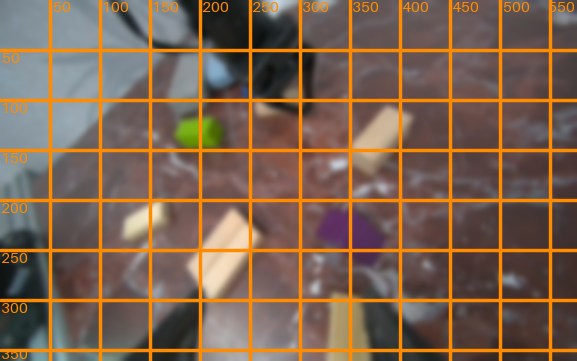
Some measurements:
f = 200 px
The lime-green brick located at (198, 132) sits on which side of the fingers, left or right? left
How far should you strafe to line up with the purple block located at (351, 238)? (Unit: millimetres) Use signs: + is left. -61
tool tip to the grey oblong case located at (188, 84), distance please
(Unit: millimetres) 367
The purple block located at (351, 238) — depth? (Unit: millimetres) 172
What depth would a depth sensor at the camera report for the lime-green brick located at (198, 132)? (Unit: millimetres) 291
